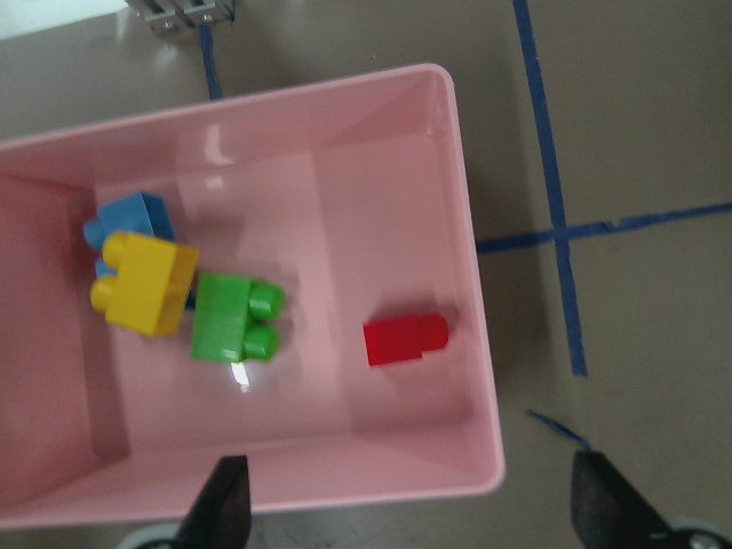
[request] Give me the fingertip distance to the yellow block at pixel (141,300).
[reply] 25.8 centimeters
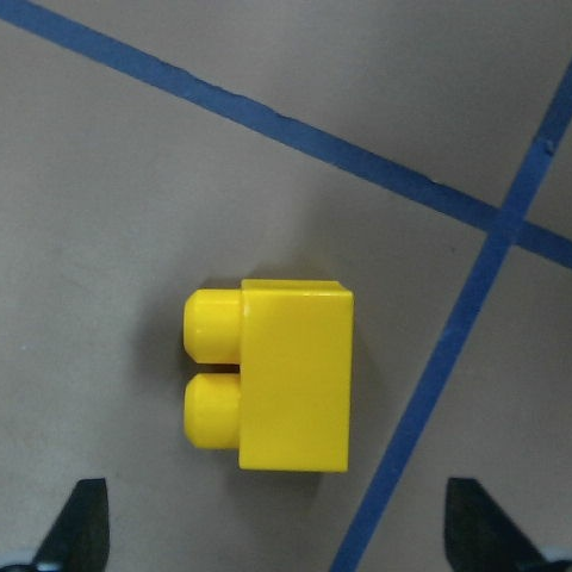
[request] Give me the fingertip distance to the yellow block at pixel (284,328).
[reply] 5.1 centimeters
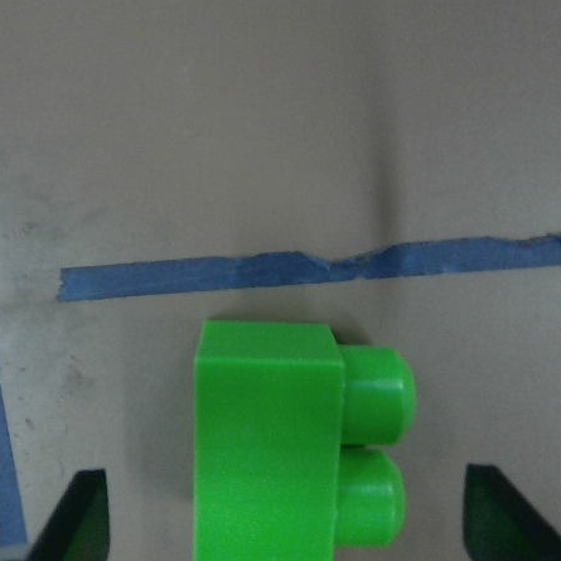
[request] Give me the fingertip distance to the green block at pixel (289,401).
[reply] 2.9 centimeters
